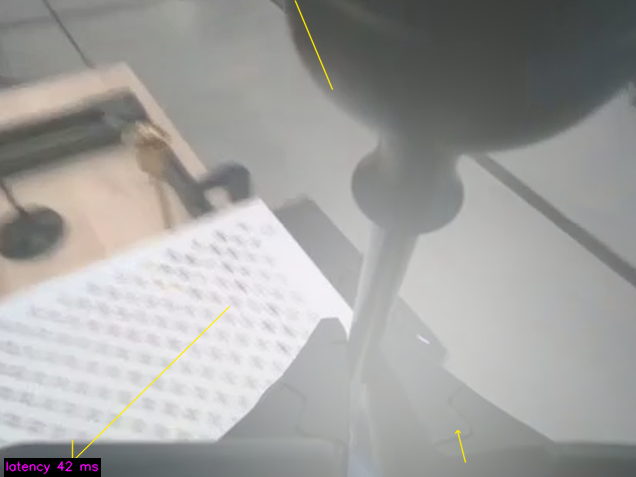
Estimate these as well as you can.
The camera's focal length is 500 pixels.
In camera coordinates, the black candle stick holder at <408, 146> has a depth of 2.5 inches.
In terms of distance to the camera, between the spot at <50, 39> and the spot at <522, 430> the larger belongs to the spot at <50, 39>.
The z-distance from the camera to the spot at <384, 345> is 3.5 inches.
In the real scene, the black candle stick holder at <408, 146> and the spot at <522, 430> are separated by 1.5 inches, point to point.
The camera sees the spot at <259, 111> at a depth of 86.3 inches.
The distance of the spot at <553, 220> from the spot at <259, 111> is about 49.7 inches.
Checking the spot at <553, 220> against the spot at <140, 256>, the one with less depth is the spot at <140, 256>.
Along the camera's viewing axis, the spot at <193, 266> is 11.6 inches out.
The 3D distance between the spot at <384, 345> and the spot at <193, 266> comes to 8.8 inches.
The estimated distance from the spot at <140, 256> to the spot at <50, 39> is 109.4 inches.
